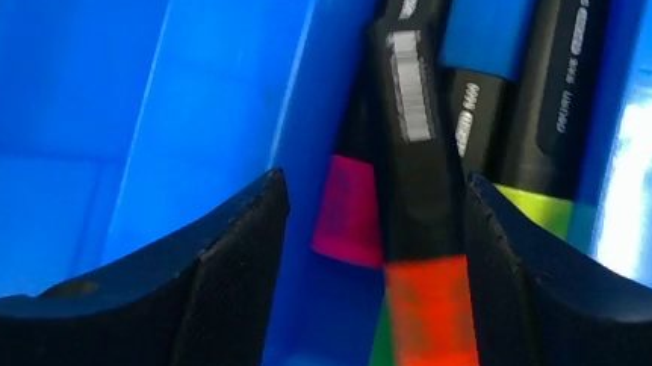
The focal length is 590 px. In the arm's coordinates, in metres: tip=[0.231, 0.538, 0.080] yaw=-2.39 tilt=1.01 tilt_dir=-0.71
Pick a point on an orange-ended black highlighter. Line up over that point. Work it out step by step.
Orange-ended black highlighter: at (421, 200)
Where the gripper would land: (392, 184)
Error right in the picture ≈ 0.009 m
Error up in the picture ≈ -0.005 m
Picture right, in the arm's axes = (cos(yaw), sin(yaw)) = (cos(-2.39), sin(-2.39)) = (-0.731, -0.683)
Picture up, in the arm's axes = (-sin(yaw), cos(yaw)) = (0.683, -0.731)
Move = error right × picture right + error up × picture up = 0.009 × (-0.731, -0.683) + (-0.005) × (0.683, -0.731) = (-0.010, -0.002) m
Goal = tip + move = (0.231, 0.538) + (-0.010, -0.002) = (0.221, 0.536) m
Distance to move = √((-0.010)² + (-0.002)²) = 0.010 m
Lined up before moving (within 0.02 m)? 0.010 < 0.02, so yes
